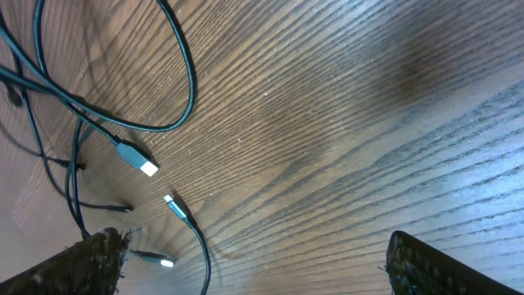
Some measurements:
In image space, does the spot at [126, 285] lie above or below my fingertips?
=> The spot at [126, 285] appears below the fingertips in the photo.
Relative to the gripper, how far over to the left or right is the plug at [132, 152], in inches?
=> It comes to 5 in left.
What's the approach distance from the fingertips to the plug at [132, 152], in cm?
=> Around 15 cm to go.
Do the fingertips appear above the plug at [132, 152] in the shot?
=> No.
